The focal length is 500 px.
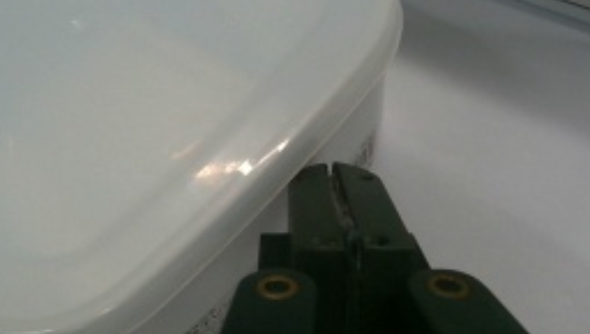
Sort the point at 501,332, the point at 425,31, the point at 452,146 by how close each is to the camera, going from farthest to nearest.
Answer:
the point at 425,31
the point at 452,146
the point at 501,332

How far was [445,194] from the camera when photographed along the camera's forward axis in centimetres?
15.0

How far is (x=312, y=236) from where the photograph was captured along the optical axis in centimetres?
8.2

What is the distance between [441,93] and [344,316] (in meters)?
0.109

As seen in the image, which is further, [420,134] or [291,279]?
[420,134]

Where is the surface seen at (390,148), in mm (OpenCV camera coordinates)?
(30, -6, 161)

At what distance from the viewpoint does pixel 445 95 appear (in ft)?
0.548

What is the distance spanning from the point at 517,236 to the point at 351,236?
0.079 metres

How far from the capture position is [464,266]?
5.49 inches

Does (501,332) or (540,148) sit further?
(540,148)

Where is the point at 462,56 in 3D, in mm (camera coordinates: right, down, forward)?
(57, -38, 173)

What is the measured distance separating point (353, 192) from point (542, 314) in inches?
2.81

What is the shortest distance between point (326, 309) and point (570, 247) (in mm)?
93

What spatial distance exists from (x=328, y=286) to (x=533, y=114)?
11.2 cm

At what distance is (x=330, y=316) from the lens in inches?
3.07

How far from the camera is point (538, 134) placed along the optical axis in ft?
0.510

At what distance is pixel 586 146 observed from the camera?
5.95 inches

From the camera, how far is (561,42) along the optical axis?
0.558ft

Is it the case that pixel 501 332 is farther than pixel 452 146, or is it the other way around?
pixel 452 146

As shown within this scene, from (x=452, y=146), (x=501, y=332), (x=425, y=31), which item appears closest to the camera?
(x=501, y=332)

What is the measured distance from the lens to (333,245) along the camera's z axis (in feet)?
0.261

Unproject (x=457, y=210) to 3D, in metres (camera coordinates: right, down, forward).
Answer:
(0.048, 0.013, 0.148)

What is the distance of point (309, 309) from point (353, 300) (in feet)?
0.045
